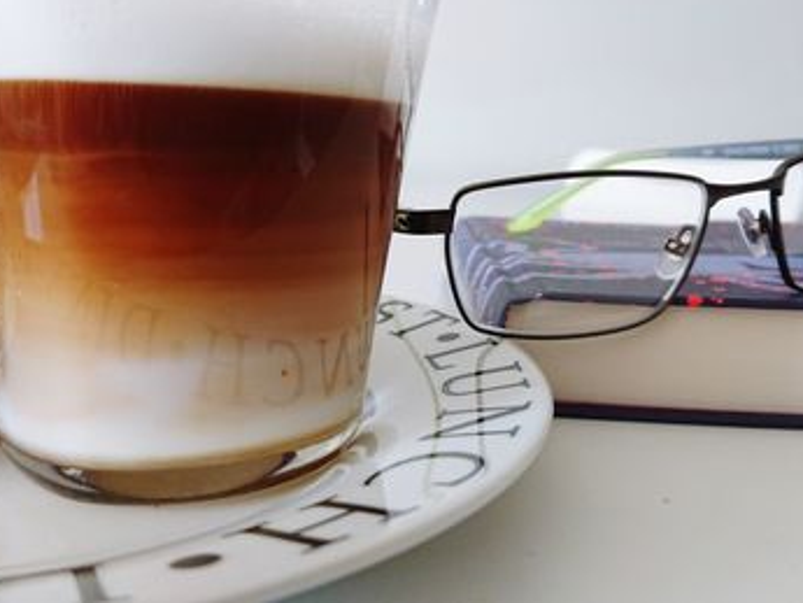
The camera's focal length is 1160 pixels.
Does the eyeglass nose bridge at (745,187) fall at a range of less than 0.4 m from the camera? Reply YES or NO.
YES.

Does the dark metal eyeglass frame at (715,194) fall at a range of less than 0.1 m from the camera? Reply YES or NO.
NO.

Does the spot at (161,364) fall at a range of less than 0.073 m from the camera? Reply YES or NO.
NO.

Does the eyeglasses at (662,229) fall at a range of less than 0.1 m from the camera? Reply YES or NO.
NO.

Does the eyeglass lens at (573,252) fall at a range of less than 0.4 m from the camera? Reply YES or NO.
YES.

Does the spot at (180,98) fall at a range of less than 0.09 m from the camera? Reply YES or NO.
NO.

